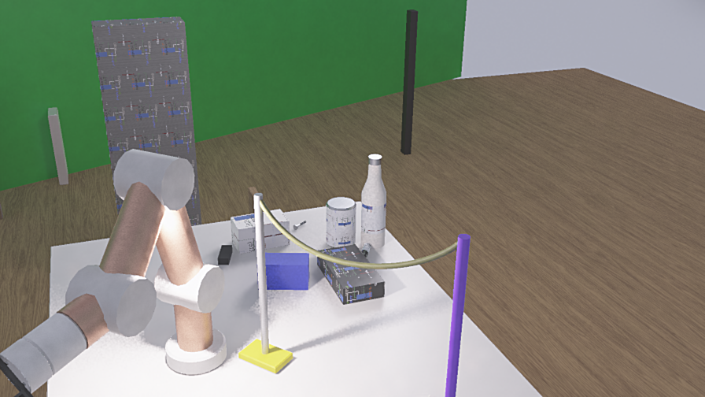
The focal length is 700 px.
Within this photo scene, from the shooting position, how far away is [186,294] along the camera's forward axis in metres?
1.21

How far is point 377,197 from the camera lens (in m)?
1.67

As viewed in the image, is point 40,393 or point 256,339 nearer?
point 256,339

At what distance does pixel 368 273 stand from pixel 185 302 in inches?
17.88

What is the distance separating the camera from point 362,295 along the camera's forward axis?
149.9 centimetres

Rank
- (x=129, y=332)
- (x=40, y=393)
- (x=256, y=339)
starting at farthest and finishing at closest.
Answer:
(x=40, y=393) > (x=256, y=339) > (x=129, y=332)

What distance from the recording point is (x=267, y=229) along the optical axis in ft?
5.56

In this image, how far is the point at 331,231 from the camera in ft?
5.59

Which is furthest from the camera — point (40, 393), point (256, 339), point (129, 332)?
point (40, 393)

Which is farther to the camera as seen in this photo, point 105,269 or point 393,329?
point 393,329

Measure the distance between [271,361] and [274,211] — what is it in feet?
1.77

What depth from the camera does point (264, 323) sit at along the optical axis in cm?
127.9

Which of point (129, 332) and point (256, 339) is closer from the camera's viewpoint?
point (129, 332)

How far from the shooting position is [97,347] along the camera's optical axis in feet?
4.41

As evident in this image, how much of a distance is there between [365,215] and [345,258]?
0.479 ft

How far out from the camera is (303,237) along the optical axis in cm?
177.4

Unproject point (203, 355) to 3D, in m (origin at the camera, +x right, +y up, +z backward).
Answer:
(-0.271, -0.285, -1.270)

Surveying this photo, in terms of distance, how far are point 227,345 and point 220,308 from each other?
13.4cm

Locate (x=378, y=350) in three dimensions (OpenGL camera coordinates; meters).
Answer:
(0.049, -0.293, -1.347)

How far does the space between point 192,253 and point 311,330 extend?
1.106ft

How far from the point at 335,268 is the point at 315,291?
0.07 m

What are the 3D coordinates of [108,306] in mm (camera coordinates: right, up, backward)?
(-332, -146, -951)

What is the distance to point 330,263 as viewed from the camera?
1574 mm
